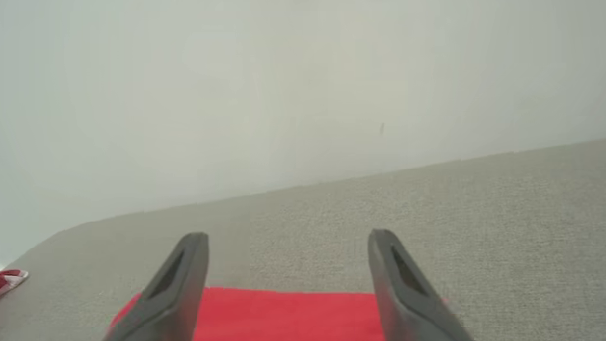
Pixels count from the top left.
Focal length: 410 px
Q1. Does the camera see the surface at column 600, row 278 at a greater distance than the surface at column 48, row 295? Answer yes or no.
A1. No.

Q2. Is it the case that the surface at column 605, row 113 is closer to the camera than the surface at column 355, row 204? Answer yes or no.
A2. No.

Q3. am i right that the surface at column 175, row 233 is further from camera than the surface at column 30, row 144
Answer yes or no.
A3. No.

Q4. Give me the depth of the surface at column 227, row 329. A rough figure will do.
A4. 10 inches.

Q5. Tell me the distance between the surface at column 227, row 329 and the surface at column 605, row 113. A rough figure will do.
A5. 20 inches.

